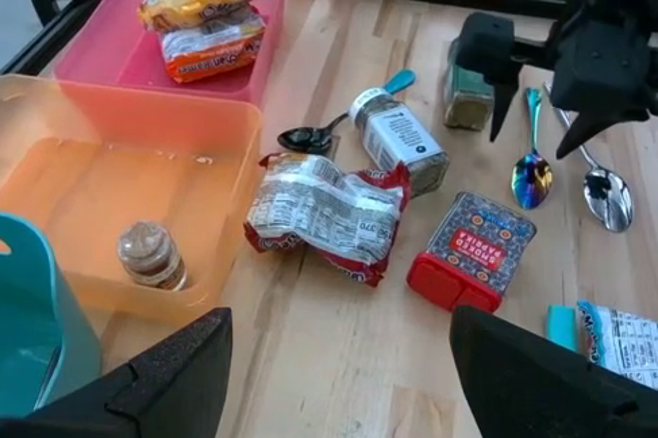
Shove the small jar near x=150, y=257 toward the spoon near x=308, y=141: does it go left or right in this picture?
Answer:
right
If the items were listed from top to bottom as they appear in the image, would the small jar near x=150, y=257 come before the spoon near x=308, y=141?
Answer:
no
If this photo were rotated 180 degrees, which would then sit nearer the top edge, the small jar near x=150, y=257 or the spoon near x=308, y=141?
Answer:
the small jar
